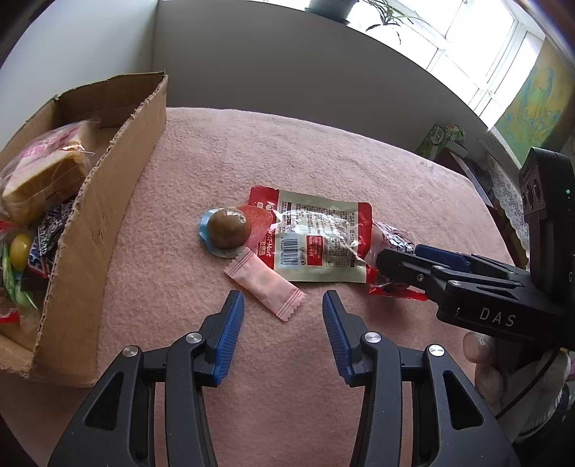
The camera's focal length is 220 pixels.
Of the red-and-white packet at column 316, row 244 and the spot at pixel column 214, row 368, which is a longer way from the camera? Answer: the red-and-white packet at column 316, row 244
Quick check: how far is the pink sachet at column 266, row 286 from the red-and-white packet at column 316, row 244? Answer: 4.6 centimetres
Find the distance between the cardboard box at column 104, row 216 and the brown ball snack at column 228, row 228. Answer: 7.9 centimetres
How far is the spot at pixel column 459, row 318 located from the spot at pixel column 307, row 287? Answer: 9.6 centimetres
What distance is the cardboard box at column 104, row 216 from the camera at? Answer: 9.4 centimetres
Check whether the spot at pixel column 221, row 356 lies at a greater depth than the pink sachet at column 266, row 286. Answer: no
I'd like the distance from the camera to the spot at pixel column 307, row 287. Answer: 14.3 centimetres
